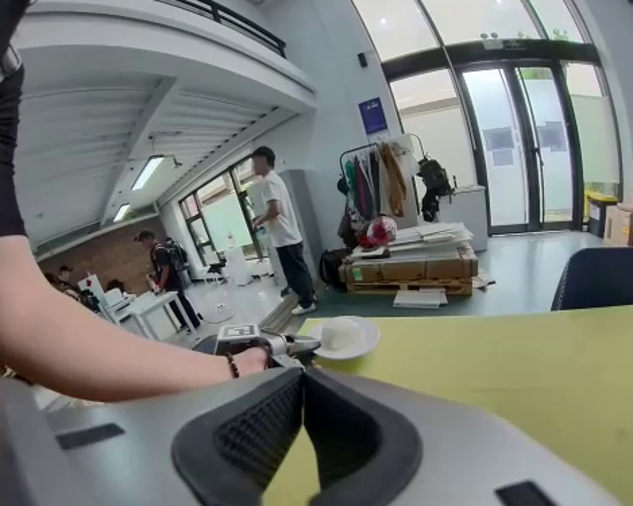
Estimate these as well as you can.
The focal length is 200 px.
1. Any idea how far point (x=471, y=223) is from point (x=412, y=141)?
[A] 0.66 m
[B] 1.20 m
B
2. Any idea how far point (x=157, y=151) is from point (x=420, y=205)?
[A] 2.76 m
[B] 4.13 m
B
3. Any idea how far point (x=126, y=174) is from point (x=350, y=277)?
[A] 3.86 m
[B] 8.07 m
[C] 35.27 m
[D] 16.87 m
A
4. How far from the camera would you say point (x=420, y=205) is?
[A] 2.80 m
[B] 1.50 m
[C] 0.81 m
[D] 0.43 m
A
